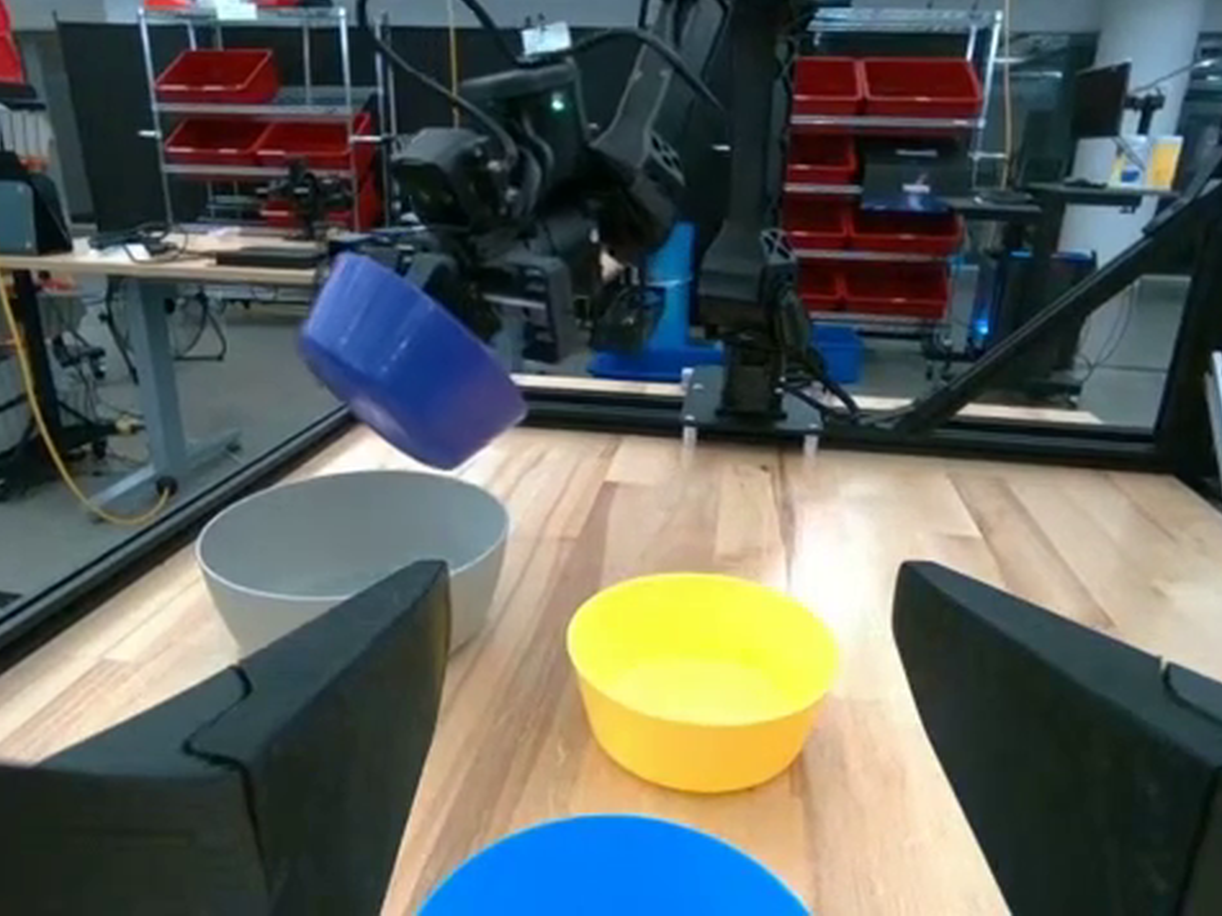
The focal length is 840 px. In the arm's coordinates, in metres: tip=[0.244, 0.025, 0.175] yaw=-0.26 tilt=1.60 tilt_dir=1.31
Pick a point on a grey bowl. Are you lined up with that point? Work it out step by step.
Grey bowl: at (307, 541)
Spot straight below the gripper: below the image
Offset right in the image ≈ -0.176 m
Offset up in the image ≈ 0.343 m
Image right, in the arm's axes = (cos(yaw), sin(yaw)) = (cos(-0.26), sin(-0.26)) = (0.966, -0.257)
Image up, in the arm's axes = (-sin(yaw), cos(yaw)) = (0.257, 0.966)
Move = offset right * image right + offset up * image up = -0.176 * (0.966, -0.257) + 0.343 * (0.257, 0.966) = (-0.082, 0.377) m
New position = tip + move = (0.244, 0.025) + (-0.082, 0.377) = (0.162, 0.402) m
Length of the move = sqrt((-0.082)^2 + 0.377^2) = 0.386 m
Lined up (within 0.02 m)? 0.386 >= 0.02, so no
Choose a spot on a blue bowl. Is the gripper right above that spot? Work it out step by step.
Blue bowl: at (394, 353)
Spot straight below the gripper: below the image
Offset right in the image ≈ -0.099 m
Offset up in the image ≈ 0.254 m
Image right, in the arm's axes = (cos(yaw), sin(yaw)) = (cos(-0.26), sin(-0.26)) = (0.966, -0.257)
Image up, in the arm's axes = (-sin(yaw), cos(yaw)) = (0.257, 0.966)
Move = offset right * image right + offset up * image up = -0.099 * (0.966, -0.257) + 0.254 * (0.257, 0.966) = (-0.030, 0.271) m
New position = tip + move = (0.244, 0.025) + (-0.030, 0.271) = (0.214, 0.296) m
Length of the move = sqrt((-0.030)^2 + 0.271^2) = 0.273 m
Lined up (within 0.02 m)? 0.273 >= 0.02, so no
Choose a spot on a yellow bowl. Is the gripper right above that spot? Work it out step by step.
Yellow bowl: at (703, 654)
Spot straight below the gripper: below the image
Offset right in the image ≈ 0.047 m
Offset up in the image ≈ 0.268 m
Image right, in the arm's axes = (cos(yaw), sin(yaw)) = (cos(-0.26), sin(-0.26)) = (0.966, -0.257)
Image up, in the arm's axes = (-sin(yaw), cos(yaw)) = (0.257, 0.966)
Move = offset right * image right + offset up * image up = 0.047 * (0.966, -0.257) + 0.268 * (0.257, 0.966) = (0.114, 0.247) m
New position = tip + move = (0.244, 0.025) + (0.114, 0.247) = (0.358, 0.272) m
Length of the move = sqrt(0.114^2 + 0.247^2) = 0.272 m
Lined up (within 0.02 m)? 0.272 >= 0.02, so no
